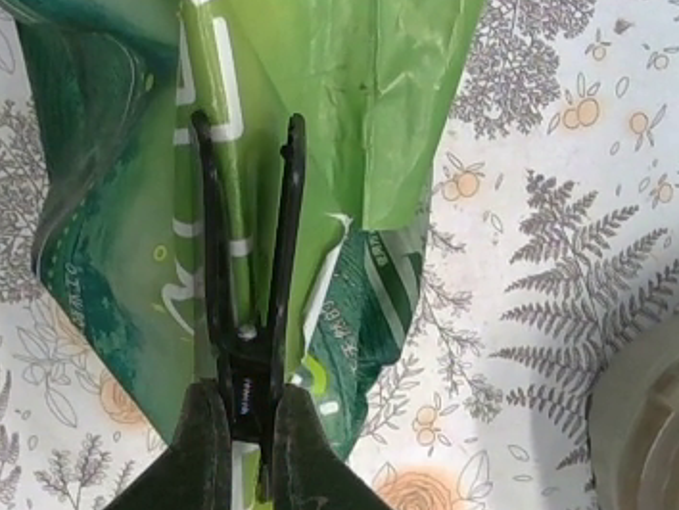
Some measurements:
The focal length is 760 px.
Which is further off, the point at <526, 252> or the point at <317, 238>? Tell me briefly.
Probably the point at <526, 252>.
Which is further off, the point at <509, 370> or the thin black clip near <280, 277>? Tell me briefly.
Probably the point at <509, 370>.
Which is further off, the point at <179, 313> or the point at <98, 501>? Tell me briefly.
Probably the point at <98, 501>.
The point at <463, 102> — depth? No need to be exact. Tell me briefly.
It's roughly 33 cm from the lens.
Depth reading at the point at <50, 372>? No need to be exact. Tell me briefly.
It's about 31 cm away.
